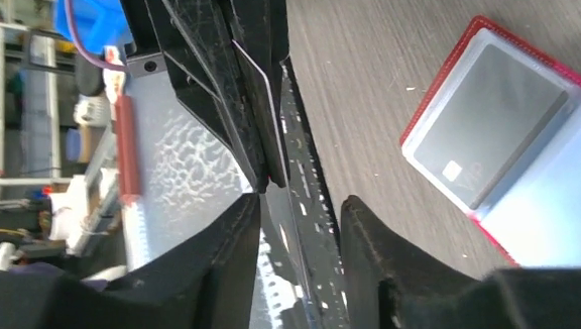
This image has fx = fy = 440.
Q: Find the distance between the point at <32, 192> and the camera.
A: About 3557 mm.
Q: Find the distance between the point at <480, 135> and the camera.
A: About 252 mm.
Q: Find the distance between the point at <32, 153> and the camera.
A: About 3601 mm.
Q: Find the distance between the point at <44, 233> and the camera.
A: About 1035 mm.
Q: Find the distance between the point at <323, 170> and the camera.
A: About 397 mm.
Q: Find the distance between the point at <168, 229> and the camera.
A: About 683 mm.
